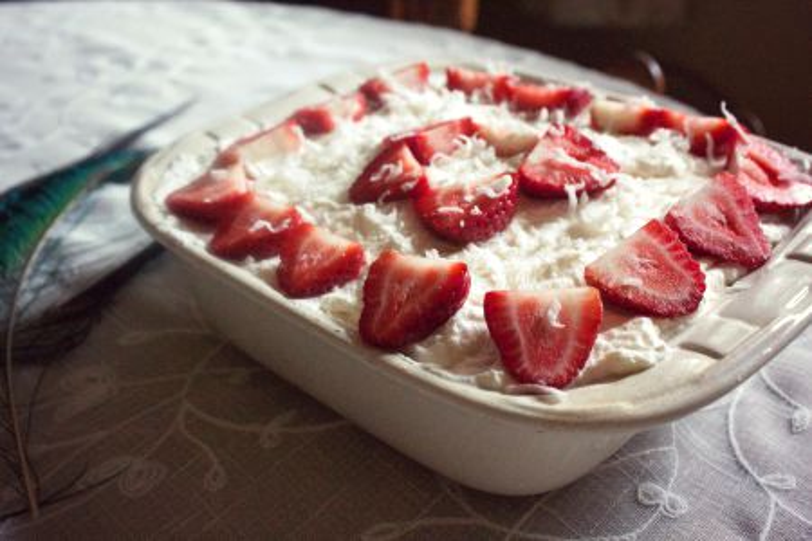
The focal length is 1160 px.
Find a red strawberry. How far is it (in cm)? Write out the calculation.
Position in the image: (544, 332)
Opposite edges: (491, 332), (596, 330)
Apparent size = √((596 − 491)² + (332 − 330)²) = 105 px
Physical size ≈ 3.1 cm
Depth = focal length × physical size / apparent size = 1160 × 3.1 / 105 = 34.2 cm
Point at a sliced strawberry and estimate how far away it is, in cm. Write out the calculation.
Position in the image: (650, 273)
Opposite edges: (587, 265), (704, 284)
Apparent size = √((704 − 587)² + (284 − 265)²) = 119 px
Physical size ≈ 3.7 cm
Depth = focal length × physical size / apparent size = 1160 × 3.7 / 119 = 36.1 cm
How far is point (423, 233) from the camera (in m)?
0.40
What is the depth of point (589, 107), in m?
0.48
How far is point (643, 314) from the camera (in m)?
0.36
